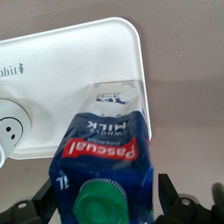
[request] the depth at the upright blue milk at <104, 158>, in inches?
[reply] Around 4.2 inches.
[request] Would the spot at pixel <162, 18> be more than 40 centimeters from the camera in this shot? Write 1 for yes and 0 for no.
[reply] 0
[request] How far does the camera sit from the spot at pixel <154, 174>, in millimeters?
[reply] Around 368 millimeters.
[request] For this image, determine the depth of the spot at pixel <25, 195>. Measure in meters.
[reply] Around 0.456 meters.
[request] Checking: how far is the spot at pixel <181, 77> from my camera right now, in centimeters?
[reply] Around 27.1 centimeters.
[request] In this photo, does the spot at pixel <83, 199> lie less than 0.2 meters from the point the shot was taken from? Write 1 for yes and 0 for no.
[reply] 1
